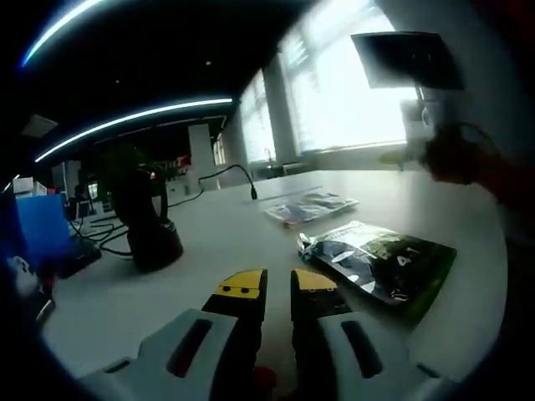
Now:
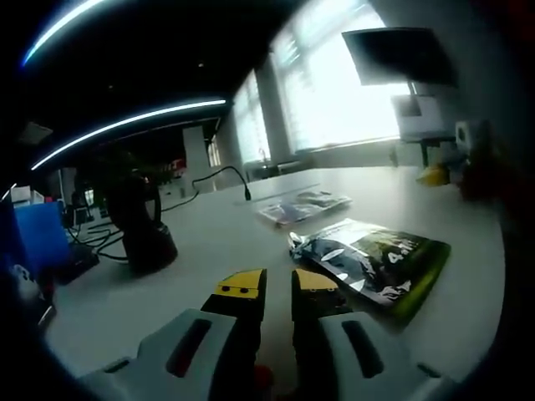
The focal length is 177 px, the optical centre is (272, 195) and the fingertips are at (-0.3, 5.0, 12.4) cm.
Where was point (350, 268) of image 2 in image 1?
[359, 270]
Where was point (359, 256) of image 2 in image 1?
[368, 259]
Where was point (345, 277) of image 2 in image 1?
[356, 279]
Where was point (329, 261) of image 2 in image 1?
[340, 262]
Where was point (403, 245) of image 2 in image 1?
[411, 248]
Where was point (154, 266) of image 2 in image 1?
[158, 263]
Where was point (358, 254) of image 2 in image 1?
[367, 256]
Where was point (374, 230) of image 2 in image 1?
[383, 234]
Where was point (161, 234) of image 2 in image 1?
[167, 230]
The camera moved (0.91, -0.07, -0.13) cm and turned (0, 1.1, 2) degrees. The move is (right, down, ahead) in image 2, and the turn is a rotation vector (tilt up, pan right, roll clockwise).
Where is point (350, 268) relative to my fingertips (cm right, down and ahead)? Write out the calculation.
Match in image 1: (359, 270)
Lens distortion: too large to triangulate
Depth ≈ 14.1 cm
Right of the camera ≈ 7.1 cm
Down from the camera ≈ 6.6 cm
Offset = (right, down, depth) - fingertips = (7.1, 6.6, 14.1) - (-0.3, 5.0, 12.4) = (7.4, 1.6, 1.7) cm
Would closing now pinch that exact spot? no
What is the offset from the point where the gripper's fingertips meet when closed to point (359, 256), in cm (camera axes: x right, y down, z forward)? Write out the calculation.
Match in image 1: (368, 259)
Lens distortion: too large to triangulate
Depth ≈ 15.0 cm
Right of the camera ≈ 8.5 cm
Down from the camera ≈ 6.0 cm
Offset = (right, down, depth) - fingertips = (8.5, 6.0, 15.0) - (-0.3, 5.0, 12.4) = (8.8, 1.0, 2.6) cm
Would closing now pinch that exact spot? no
